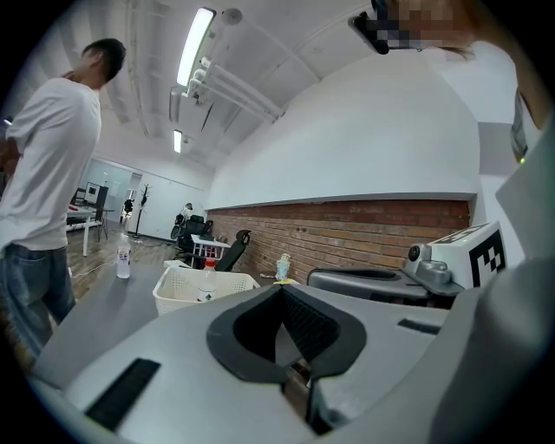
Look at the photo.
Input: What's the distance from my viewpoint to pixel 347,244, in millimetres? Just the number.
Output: 792
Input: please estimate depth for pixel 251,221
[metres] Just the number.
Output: 1.782
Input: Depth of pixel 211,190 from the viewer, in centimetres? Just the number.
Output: 429.2
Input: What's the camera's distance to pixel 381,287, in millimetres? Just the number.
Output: 78
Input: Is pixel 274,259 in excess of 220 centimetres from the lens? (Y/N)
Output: N
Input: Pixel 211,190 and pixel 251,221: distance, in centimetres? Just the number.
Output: 340.0
